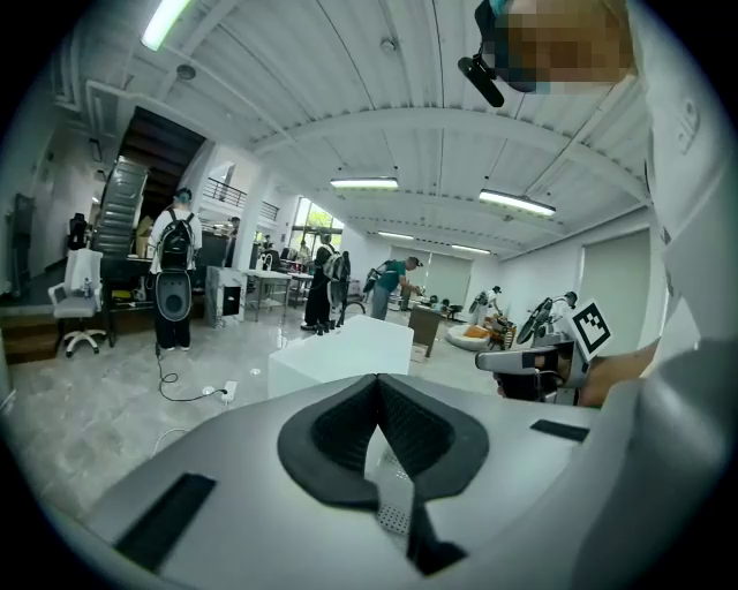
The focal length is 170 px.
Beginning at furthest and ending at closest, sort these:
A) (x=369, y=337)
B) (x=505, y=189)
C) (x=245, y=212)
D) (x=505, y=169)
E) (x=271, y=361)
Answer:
1. (x=245, y=212)
2. (x=505, y=189)
3. (x=505, y=169)
4. (x=369, y=337)
5. (x=271, y=361)

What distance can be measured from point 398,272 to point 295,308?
100.94 inches

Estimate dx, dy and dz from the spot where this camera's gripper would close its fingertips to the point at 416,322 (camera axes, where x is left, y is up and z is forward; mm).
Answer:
(-754, -475, 2658)

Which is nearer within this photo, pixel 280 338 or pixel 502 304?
pixel 280 338

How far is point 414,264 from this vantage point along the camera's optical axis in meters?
3.120

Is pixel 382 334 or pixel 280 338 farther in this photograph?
pixel 280 338

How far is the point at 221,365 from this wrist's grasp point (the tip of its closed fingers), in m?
2.013

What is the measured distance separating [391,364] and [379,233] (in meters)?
4.410

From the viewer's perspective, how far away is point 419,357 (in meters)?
2.605

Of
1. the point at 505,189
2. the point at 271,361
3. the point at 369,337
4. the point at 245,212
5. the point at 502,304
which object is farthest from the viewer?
the point at 502,304

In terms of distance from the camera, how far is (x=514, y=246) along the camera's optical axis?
13.137ft

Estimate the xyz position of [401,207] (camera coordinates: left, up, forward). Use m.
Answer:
(-0.765, 1.994, 3.958)

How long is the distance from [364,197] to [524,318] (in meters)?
4.936

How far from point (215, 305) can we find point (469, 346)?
4.702m

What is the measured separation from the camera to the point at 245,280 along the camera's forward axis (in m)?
2.305

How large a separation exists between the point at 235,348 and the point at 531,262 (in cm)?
638.0

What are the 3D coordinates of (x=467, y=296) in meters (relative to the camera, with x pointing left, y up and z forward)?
(-2.915, -0.206, 4.817)

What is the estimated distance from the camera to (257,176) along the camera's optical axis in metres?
2.445

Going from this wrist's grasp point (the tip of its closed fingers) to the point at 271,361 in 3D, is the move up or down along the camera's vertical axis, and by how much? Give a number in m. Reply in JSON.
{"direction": "down", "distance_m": 0.354}

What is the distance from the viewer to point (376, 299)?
10.203 feet

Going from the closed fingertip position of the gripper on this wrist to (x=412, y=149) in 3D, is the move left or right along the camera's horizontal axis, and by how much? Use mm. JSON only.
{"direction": "right", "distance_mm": 587}

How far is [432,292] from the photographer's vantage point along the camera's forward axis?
16.667 ft

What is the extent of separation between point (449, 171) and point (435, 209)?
1357 mm

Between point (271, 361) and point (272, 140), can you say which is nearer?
point (271, 361)

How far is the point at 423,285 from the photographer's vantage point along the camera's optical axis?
202.16 inches

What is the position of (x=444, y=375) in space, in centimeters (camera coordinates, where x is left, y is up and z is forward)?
(-105.1, -121.1, 221.1)

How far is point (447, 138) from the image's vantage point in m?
1.663
